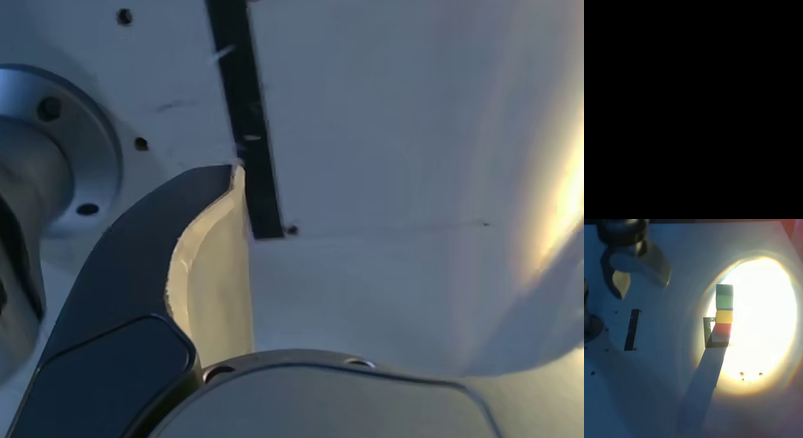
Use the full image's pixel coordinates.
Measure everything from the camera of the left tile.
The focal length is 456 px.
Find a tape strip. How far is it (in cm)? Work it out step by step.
Position in the image: (244, 108)
Opposite edges: (228, 109), (261, 103)
Size in the image = √((261 − 228)² + (109 − 103)²) = 34 px
Actual size ≈ 1.8 cm
Depth = focal length × actual size ÷ size in the image = 456 × 1.8 ÷ 34 = 24.1 cm
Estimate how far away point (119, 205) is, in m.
0.28
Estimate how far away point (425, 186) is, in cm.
25.8
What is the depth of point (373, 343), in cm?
32.7
